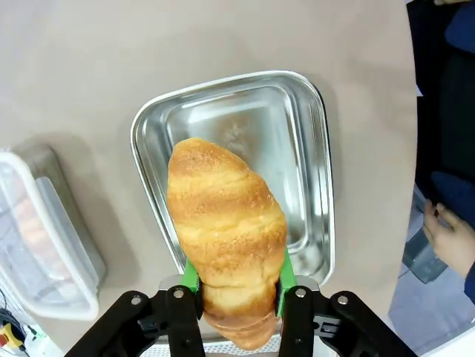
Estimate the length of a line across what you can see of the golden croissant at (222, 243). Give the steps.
Actual size ≈ 4.5 cm
Endpoints: (184, 251), (287, 231)
Size in pixels = √((287 − 184)² + (251 − 231)²) = 105 px
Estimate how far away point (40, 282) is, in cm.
25.7
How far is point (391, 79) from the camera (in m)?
0.198
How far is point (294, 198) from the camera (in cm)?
23.9
